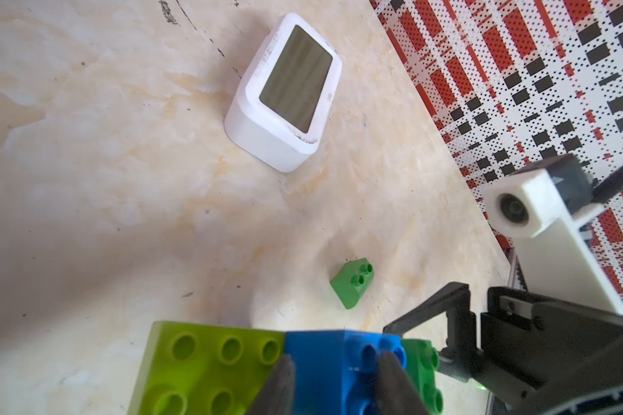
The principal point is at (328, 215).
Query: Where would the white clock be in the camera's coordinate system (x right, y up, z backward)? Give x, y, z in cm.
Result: (-4.0, 9.6, -22.8)
